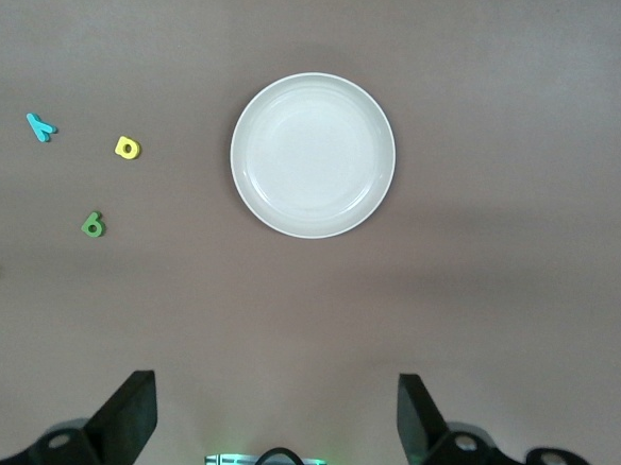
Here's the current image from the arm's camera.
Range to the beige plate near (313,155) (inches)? Approximately 20.2 inches.
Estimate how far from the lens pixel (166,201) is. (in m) Approximately 0.534 meters.
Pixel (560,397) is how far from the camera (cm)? Approximately 63.2 centimeters.
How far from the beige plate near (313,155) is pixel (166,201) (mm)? Approximately 200 millimeters.
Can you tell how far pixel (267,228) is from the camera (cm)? Approximately 54.7 centimeters.
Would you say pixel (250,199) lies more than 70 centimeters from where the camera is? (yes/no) No.
